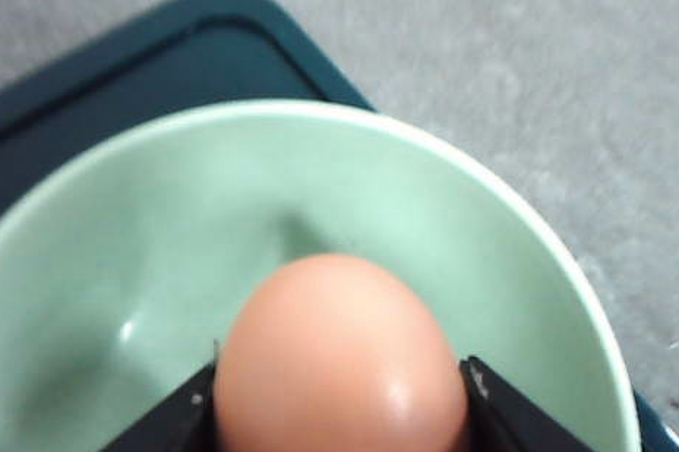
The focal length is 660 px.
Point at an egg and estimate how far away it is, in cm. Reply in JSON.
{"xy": [341, 400], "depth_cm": 9.6}
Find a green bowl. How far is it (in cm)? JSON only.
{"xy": [104, 287], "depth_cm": 16.1}
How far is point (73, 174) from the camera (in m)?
0.136
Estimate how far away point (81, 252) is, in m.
0.148
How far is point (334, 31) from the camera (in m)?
0.233
